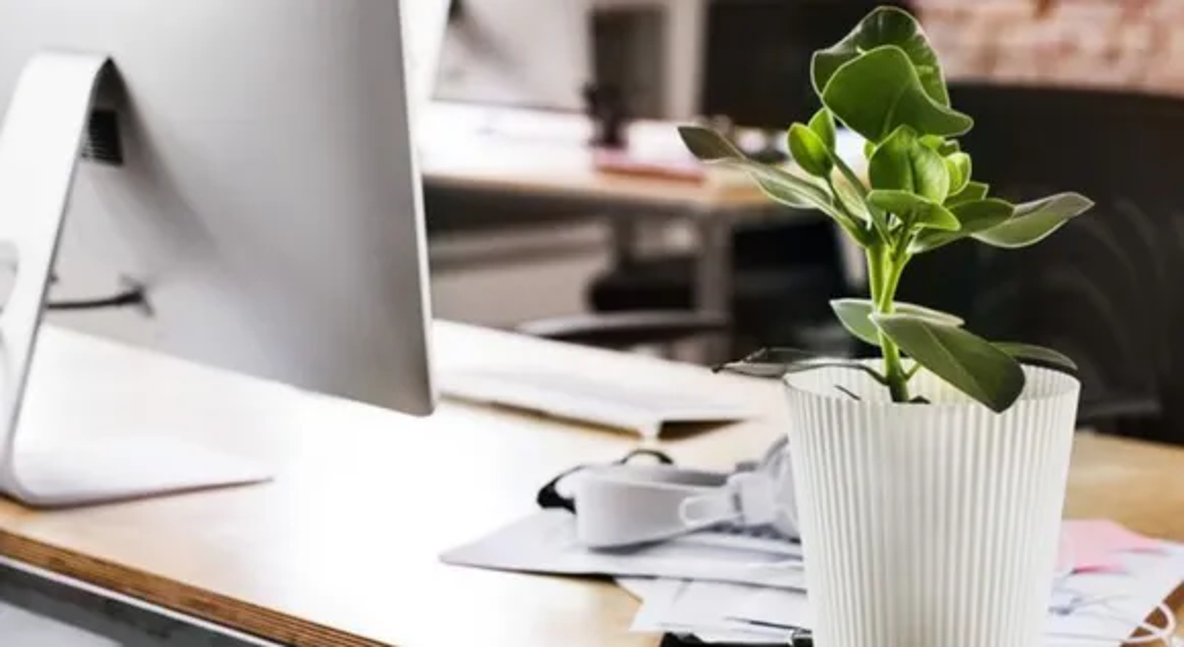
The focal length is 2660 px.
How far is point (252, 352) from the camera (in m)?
1.48
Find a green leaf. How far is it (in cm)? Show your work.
Pixel: (770, 178)
Edges: (678, 129), (870, 235)
Span in the image = sqrt((870 - 678)^2 + (235 - 129)^2) = 219 px
Real span: about 9.8 cm
Distance from the camera = focal length * real span / span in the image = 2660 * 9.8 / 219 = 119.0 cm
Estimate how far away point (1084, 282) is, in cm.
202.6
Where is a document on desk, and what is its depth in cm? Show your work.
Pixel: (646, 560)
Edges: (441, 556), (797, 564)
Span in the image = sqrt((797 - 441)^2 + (564 - 556)^2) = 356 px
Real span: about 18.5 cm
Distance from the camera = focal length * real span / span in the image = 2660 * 18.5 / 356 = 138.2 cm
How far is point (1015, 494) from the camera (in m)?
1.17
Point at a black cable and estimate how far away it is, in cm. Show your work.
Pixel: (103, 303)
Edges: (45, 307), (145, 296)
Span in the image = sqrt((145 - 45)^2 + (307 - 296)^2) = 101 px
Real span: about 5.8 cm
Distance from the camera = focal length * real span / span in the image = 2660 * 5.8 / 101 = 152.8 cm
